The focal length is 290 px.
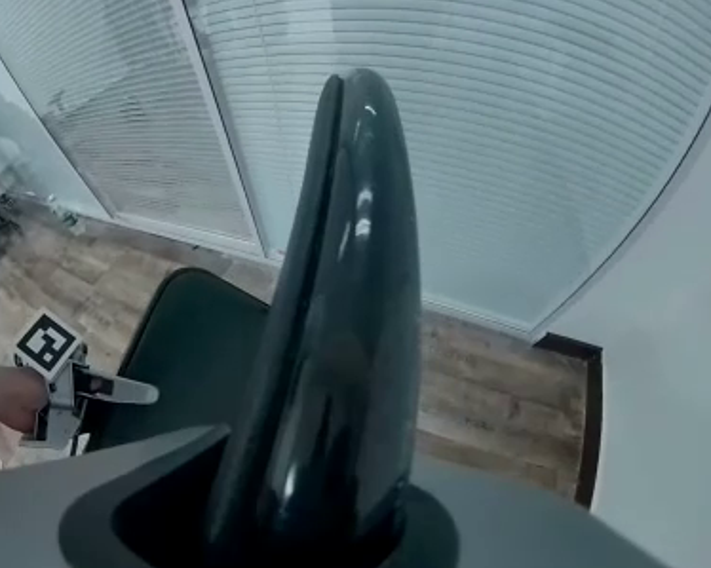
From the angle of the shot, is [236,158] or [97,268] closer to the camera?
[236,158]

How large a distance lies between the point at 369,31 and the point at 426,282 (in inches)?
31.62

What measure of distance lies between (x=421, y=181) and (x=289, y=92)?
0.400 metres

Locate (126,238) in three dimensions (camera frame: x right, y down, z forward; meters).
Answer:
(-1.309, -0.280, 1.306)

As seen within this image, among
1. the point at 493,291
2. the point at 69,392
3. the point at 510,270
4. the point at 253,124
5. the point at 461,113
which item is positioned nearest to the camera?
the point at 69,392

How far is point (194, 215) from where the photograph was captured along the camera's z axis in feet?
3.741

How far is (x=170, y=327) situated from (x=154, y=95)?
2.654 ft

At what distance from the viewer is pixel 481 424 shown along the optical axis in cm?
96.1

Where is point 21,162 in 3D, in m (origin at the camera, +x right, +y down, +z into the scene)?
(-2.260, -0.921, 1.049)

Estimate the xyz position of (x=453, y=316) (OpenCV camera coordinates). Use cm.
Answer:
(39.2, 12.6, 117.3)

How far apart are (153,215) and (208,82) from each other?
3.194ft

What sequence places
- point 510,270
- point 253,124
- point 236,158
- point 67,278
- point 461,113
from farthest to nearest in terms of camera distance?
1. point 67,278
2. point 510,270
3. point 236,158
4. point 253,124
5. point 461,113

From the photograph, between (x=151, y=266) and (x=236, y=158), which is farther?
(x=151, y=266)

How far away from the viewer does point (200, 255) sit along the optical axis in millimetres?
1262

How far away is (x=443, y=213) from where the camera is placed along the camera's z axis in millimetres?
819

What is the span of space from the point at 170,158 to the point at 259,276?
2.027 ft

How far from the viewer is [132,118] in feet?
2.393

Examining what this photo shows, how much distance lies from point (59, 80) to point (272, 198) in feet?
3.286

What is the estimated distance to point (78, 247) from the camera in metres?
1.252

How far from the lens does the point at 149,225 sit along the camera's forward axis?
4.256 ft

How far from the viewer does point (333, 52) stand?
0.523 meters

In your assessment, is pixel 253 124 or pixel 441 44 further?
pixel 253 124

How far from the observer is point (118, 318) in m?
1.041
